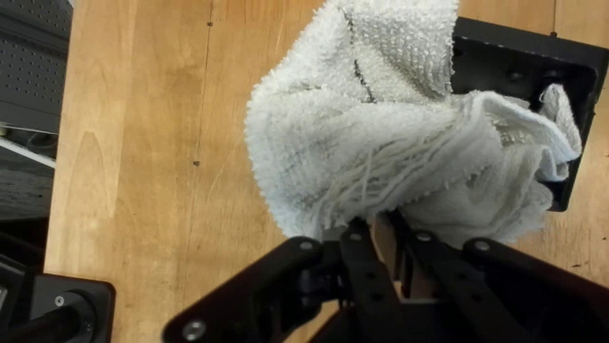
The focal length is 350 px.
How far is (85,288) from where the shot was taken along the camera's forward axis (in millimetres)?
335

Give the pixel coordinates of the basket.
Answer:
[528,42]

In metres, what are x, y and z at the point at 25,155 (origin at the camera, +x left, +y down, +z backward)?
(1.074, -0.069, -1.339)

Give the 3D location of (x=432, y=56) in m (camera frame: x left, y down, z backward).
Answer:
(-0.052, -0.048, -0.143)

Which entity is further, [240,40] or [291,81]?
[240,40]

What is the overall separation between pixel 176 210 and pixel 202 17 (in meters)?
0.19

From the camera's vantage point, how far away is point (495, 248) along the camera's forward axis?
11.7 centimetres

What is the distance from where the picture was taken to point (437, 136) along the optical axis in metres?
0.14

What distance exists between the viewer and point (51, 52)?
945mm

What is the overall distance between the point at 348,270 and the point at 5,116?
3.713 ft

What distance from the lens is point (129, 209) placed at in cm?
33.9

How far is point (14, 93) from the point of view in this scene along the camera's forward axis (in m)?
0.90

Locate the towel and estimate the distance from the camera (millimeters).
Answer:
(361, 138), 141 millimeters

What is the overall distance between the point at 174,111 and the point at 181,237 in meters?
0.12

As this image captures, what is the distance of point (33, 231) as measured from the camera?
41.55 inches

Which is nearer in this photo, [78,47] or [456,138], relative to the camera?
[456,138]

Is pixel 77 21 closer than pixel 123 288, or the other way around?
pixel 123 288

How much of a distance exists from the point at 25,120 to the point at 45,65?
0.16 meters

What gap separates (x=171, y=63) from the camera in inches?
13.39
